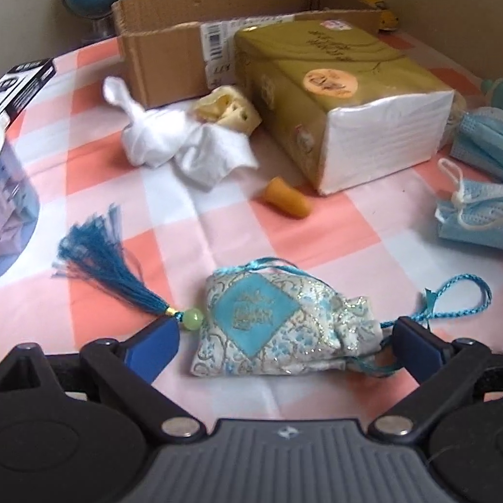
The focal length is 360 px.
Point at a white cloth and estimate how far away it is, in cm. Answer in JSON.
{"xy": [180, 138], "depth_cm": 20.8}
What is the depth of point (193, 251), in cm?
18.4
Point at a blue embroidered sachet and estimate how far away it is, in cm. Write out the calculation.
Location: (284, 324)
Opposite edges: (204, 317), (373, 315)
Apparent span = √((373 - 204)² + (317 - 315)²) = 169 px
Actual span ≈ 6.8 cm
Distance from the camera = focal length × actual span / apparent span = 360 × 6.8 / 169 = 14.5 cm
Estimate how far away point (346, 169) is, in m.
0.201
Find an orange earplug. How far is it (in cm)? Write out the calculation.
Location: (287, 196)
Opposite edges: (267, 185), (307, 215)
Apparent span = √((307 - 267)² + (215 - 185)²) = 50 px
Actual span ≈ 2.8 cm
Distance from the camera = focal length × actual span / apparent span = 360 × 2.8 / 50 = 20.2 cm
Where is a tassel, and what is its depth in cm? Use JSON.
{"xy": [107, 260], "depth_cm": 17.7}
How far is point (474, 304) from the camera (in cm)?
16.7
